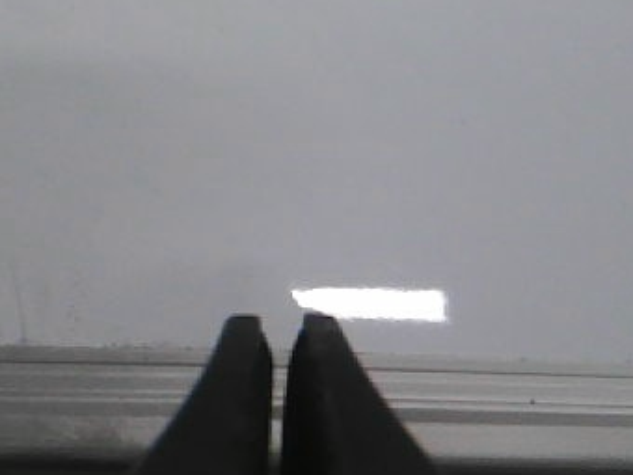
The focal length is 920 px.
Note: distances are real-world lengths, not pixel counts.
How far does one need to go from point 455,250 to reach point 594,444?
0.139 feet

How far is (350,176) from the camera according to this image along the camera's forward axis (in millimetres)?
176

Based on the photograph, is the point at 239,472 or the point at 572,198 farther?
the point at 572,198

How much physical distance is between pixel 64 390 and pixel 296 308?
0.045m

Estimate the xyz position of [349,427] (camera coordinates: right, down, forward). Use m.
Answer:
(0.003, 0.017, 0.088)

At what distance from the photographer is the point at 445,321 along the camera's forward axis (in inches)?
7.01

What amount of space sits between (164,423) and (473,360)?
0.058 m

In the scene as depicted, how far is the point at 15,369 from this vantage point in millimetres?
172

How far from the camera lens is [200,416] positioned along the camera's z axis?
89mm

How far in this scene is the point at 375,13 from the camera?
0.575 ft

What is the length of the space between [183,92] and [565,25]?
7.6cm

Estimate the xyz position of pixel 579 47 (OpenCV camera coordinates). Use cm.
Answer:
(5.1, -3.7, 17.8)

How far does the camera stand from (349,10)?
6.88 inches

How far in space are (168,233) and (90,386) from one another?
1.21 inches

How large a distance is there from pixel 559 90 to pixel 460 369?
5.7 cm

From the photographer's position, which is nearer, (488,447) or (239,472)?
(239,472)

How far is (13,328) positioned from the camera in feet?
0.566

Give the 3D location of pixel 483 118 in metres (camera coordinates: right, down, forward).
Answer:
(0.032, -0.023, 0.177)

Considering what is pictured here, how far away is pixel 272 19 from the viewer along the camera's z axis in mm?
174

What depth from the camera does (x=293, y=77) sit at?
17.5cm

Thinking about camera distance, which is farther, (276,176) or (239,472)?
(276,176)
